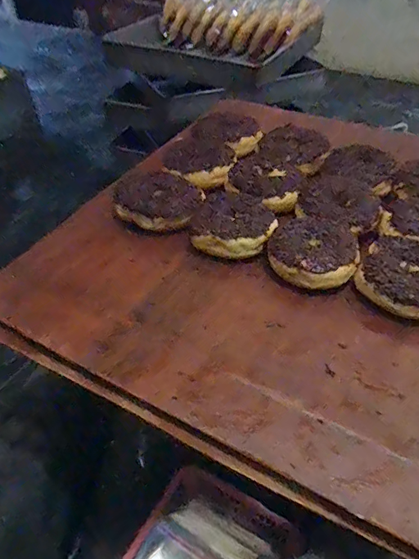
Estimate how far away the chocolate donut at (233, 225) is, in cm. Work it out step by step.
Edges: (189, 224), (278, 224)
Physical span ≈ 9.8 cm
Apparent span = 278 - 189 = 89 px
Focal length ≈ 430 px
Depth = focal length * physical span / apparent span = 430 * 9.8 / 89 = 47.3 cm
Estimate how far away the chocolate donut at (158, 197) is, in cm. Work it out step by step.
Edges: (112, 199), (204, 199)
Physical span ≈ 10.9 cm
Apparent span = 204 - 112 = 92 px
Depth = focal length * physical span / apparent span = 430 * 10.9 / 92 = 50.9 cm
